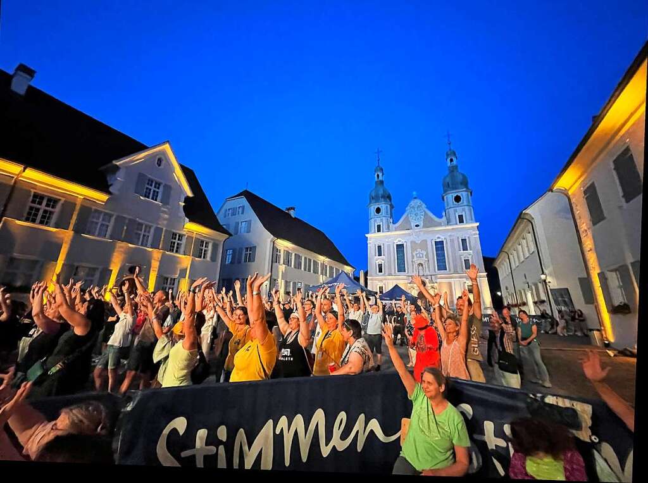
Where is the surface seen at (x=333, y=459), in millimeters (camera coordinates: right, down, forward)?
(99, 2199, 2295)

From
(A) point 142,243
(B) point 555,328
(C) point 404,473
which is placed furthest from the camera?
(A) point 142,243

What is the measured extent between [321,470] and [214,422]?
1203 mm

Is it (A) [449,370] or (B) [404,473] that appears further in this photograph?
(A) [449,370]

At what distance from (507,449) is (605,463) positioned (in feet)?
2.03

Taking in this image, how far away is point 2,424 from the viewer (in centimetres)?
213

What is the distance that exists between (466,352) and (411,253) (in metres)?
5.89

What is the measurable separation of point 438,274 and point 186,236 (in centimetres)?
981

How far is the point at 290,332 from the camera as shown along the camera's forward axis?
10.9ft

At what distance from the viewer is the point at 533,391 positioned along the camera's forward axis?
2.06 metres

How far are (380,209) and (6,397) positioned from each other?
29771 millimetres

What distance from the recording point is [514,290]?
807 cm

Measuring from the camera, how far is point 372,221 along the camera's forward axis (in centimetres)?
1670

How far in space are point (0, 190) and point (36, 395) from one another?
5.98 metres

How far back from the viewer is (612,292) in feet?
13.4

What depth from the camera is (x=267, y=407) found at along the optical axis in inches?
94.6

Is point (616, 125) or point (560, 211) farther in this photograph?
point (560, 211)

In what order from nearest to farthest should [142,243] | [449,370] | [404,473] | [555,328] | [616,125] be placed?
[404,473] < [449,370] < [616,125] < [555,328] < [142,243]

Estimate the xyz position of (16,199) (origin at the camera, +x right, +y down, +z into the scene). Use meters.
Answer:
(-7.71, -1.06, 5.70)

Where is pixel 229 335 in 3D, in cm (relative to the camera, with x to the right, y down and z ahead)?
(-199, 199, 479)

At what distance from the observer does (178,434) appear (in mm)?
2244

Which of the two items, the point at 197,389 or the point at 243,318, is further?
the point at 243,318

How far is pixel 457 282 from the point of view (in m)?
8.59
